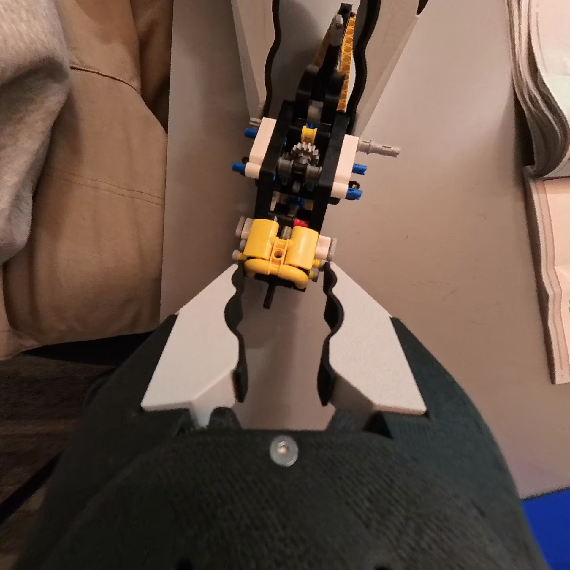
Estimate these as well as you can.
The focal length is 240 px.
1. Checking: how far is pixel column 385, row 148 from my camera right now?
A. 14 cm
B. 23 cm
A.
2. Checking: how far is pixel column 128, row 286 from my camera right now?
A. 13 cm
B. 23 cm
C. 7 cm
B.
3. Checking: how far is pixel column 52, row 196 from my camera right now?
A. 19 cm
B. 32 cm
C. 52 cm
A.
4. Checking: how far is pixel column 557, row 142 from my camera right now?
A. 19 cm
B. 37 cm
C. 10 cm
A.
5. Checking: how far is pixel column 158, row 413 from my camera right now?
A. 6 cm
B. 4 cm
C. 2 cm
A.
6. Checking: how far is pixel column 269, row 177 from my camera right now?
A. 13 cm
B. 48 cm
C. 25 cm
A.
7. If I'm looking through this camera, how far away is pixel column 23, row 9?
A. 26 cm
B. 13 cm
B.
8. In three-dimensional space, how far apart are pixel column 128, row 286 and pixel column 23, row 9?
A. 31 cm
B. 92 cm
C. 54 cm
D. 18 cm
D.
